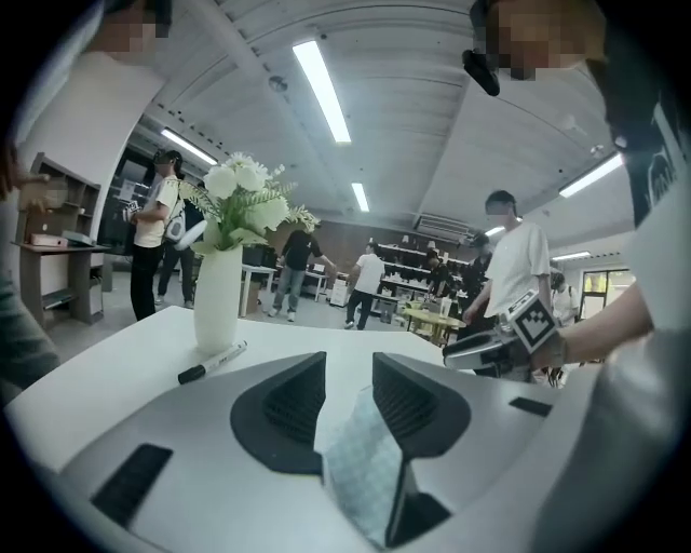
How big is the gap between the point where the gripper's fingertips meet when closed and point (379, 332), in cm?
49.7

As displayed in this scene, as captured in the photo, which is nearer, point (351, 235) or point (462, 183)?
point (462, 183)

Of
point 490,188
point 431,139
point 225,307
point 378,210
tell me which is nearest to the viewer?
point 225,307

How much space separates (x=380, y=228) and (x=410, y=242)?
0.948 meters

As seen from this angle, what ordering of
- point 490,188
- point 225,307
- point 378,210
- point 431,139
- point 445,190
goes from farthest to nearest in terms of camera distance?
1. point 378,210
2. point 445,190
3. point 490,188
4. point 431,139
5. point 225,307

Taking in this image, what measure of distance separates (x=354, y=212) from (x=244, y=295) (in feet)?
12.366

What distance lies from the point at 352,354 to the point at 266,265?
2.940m

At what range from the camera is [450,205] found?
3083 millimetres

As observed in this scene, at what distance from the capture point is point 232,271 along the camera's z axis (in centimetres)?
23.0

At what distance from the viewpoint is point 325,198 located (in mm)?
4219

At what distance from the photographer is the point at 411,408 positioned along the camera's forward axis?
0.069m

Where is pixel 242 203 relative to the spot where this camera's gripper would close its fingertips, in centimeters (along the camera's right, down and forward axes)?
(-15.2, -15.2, 7.9)

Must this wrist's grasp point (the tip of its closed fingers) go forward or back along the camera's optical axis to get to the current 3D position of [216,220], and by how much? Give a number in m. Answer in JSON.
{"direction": "forward", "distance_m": 0.069}

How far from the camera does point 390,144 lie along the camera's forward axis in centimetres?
196.3

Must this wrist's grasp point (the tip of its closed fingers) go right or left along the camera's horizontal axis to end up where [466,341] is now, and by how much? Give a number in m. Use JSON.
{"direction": "right", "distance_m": 0.225}

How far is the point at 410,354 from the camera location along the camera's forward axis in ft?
1.350

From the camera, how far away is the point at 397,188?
122.26 inches

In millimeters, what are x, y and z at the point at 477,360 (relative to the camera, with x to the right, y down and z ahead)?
(207, 135, 204)

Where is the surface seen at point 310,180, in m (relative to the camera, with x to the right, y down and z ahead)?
(-0.885, -2.220, 3.440)

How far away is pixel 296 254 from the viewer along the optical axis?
2.428 metres

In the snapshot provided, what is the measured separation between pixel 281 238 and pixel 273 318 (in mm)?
3120

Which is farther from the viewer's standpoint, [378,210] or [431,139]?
[378,210]

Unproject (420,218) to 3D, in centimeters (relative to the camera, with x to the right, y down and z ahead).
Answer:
(186.2, -148.2, 388.9)

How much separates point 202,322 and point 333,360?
9.87 inches

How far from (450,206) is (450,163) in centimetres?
138.0

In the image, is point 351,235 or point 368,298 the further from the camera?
point 351,235

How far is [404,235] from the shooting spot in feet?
14.367
